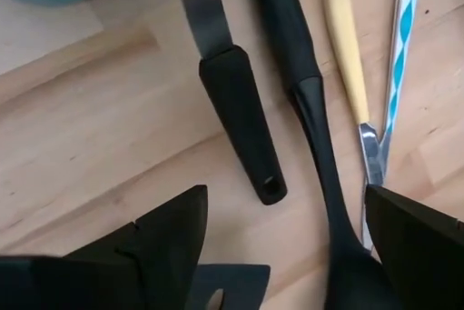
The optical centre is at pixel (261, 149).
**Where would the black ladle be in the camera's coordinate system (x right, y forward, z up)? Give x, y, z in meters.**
(0.079, 0.230, -0.111)

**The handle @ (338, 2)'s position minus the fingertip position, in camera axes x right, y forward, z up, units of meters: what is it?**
(0.045, 0.101, 0.125)

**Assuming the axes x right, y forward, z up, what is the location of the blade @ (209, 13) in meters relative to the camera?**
(-0.024, 0.137, 0.063)

